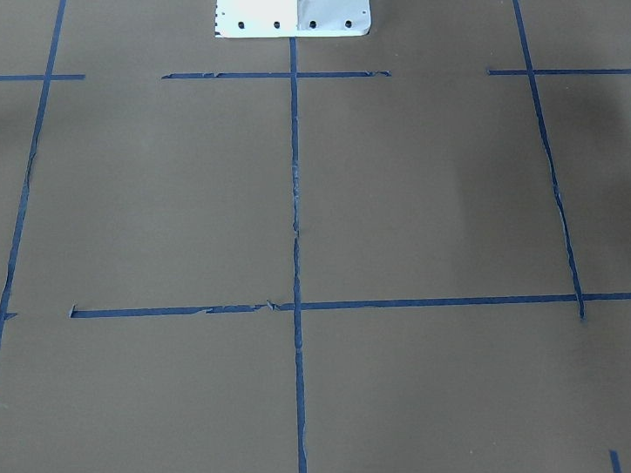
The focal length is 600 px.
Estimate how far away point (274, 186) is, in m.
0.913
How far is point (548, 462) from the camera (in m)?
0.766
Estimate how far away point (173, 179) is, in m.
0.913
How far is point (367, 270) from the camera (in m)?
0.861
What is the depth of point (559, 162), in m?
0.956
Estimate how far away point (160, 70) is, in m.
0.990
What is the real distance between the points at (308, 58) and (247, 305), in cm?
43.7
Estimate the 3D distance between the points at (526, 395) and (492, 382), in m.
0.048
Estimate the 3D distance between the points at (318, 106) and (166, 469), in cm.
57.6
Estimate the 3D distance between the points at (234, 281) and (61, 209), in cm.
27.7
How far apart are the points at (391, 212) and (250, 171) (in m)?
0.223
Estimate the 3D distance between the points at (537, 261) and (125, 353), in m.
0.588
